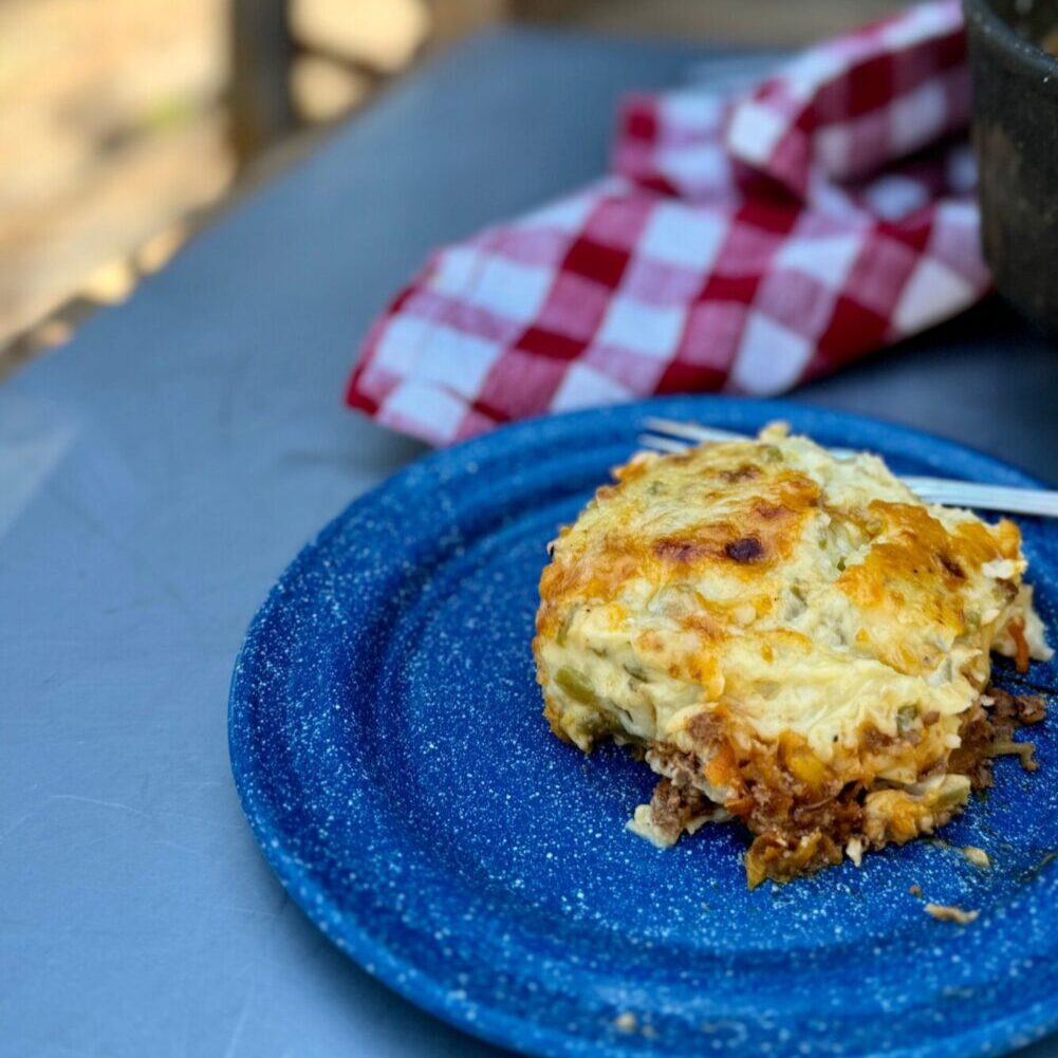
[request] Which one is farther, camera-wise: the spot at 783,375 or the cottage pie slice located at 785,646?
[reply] spot at 783,375
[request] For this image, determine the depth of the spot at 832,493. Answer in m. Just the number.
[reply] 0.514
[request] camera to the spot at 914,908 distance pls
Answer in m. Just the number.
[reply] 0.453
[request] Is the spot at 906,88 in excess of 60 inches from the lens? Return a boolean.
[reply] false
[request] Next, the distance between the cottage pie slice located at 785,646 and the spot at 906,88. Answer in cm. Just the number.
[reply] 33.6
